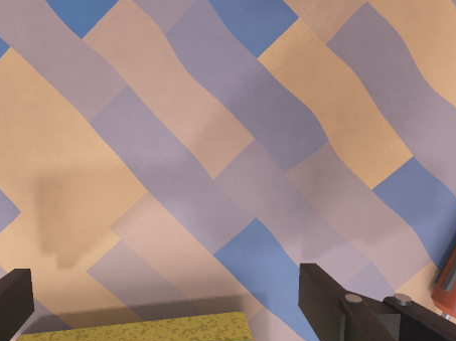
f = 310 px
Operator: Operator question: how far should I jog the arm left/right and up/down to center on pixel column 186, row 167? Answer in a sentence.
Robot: The move is 0.8 cm right and 4.6 cm up.
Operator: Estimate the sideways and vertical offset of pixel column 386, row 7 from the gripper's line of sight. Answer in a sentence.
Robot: 9.5 cm right and 11.6 cm up should do it.
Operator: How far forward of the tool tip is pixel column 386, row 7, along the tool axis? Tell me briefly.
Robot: About 2.4 cm, forward only.
